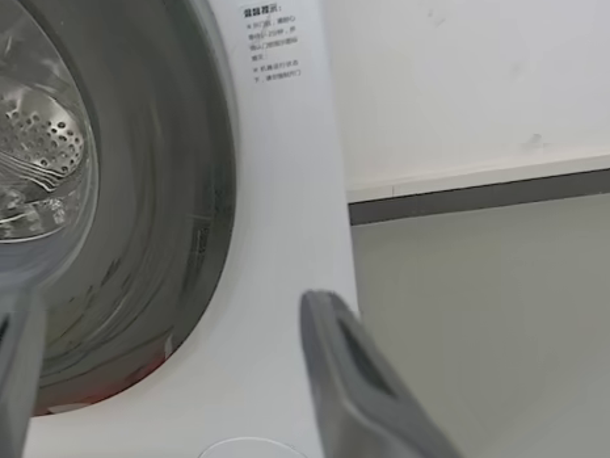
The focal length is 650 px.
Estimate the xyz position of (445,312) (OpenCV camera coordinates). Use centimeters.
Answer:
(18.5, 11.6, 94.6)

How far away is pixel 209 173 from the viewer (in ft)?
1.272

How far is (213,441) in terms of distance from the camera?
0.596 m

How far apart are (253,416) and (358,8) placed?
643mm

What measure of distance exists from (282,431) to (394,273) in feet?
1.619

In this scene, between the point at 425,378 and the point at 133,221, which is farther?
the point at 425,378

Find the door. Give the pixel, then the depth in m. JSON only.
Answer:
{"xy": [165, 137], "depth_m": 0.381}

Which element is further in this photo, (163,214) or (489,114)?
(489,114)

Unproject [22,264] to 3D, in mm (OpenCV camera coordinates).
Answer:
(-240, 29, 520)

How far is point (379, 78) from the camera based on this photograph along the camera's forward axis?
1.039 meters

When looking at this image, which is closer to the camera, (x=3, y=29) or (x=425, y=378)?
(x=3, y=29)

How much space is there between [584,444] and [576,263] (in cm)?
33.0

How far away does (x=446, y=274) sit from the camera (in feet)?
3.347

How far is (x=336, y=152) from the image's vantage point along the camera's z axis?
1.457 feet

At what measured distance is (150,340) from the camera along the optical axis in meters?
0.458

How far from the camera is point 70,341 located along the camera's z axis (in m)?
0.469

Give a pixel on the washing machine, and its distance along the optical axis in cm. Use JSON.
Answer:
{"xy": [297, 240], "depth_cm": 47.8}

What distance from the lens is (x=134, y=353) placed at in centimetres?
46.5

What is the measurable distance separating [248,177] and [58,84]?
0.153 m
